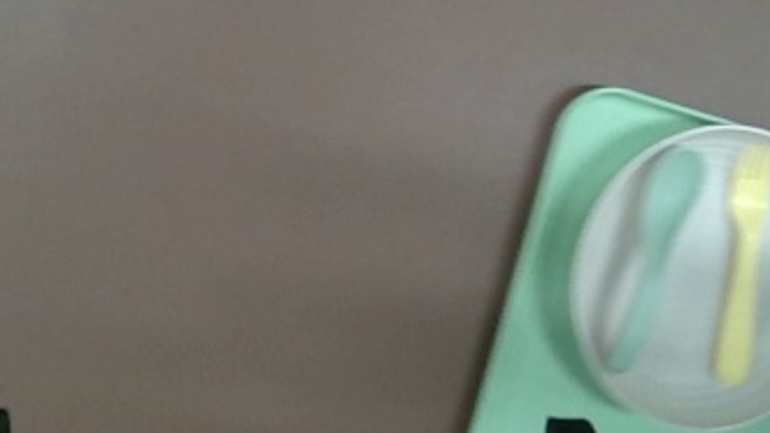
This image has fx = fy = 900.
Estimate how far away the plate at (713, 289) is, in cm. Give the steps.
Physical span ≈ 19.5 cm
Endpoints: (713, 126), (713, 429)
Span in the image = 429 - 126 = 303 px
Distance from the camera = focal length × physical span / span in the image = 900 × 19.5 / 303 = 57.9 cm
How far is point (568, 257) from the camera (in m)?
0.57
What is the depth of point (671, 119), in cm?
58.3
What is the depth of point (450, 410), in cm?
56.9
